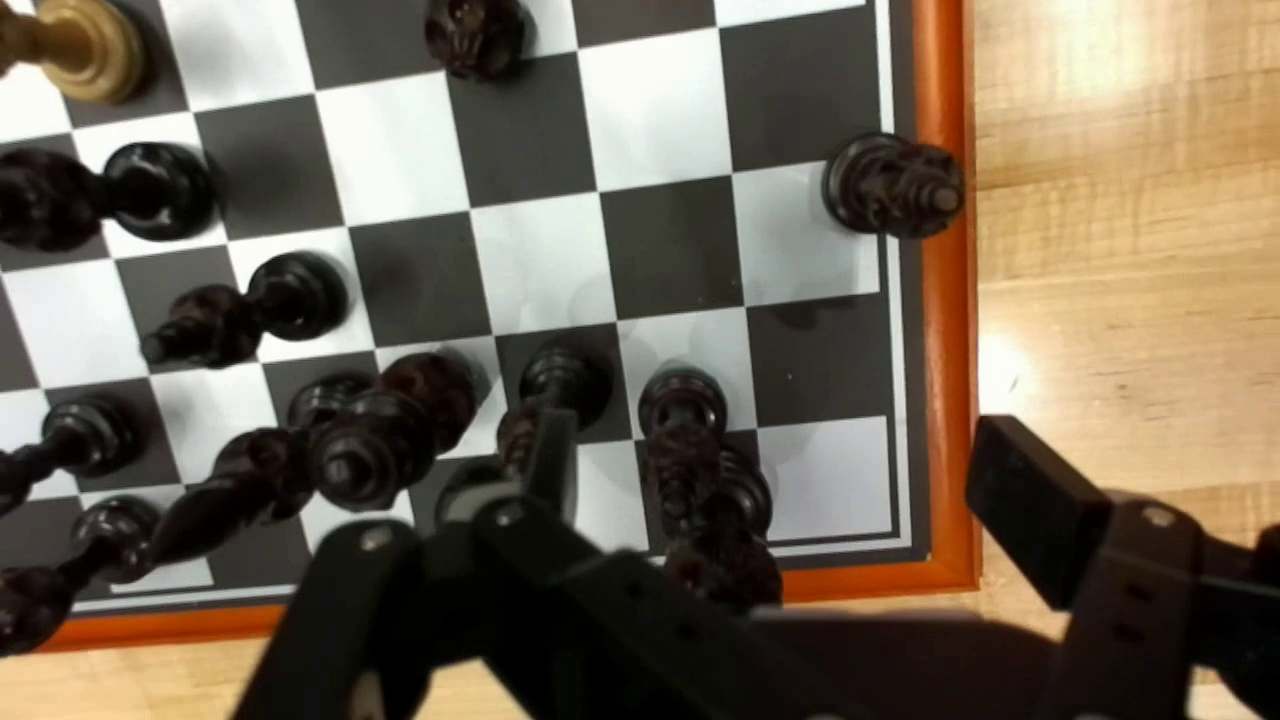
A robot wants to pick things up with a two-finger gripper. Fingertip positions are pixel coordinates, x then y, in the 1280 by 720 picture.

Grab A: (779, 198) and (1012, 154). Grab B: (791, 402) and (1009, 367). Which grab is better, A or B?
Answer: A

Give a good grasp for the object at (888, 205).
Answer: [[865, 276], [900, 94]]

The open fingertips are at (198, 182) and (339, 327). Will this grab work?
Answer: No

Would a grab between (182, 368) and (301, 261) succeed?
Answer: Yes

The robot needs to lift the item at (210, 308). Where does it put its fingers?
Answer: [[168, 247], [308, 383]]

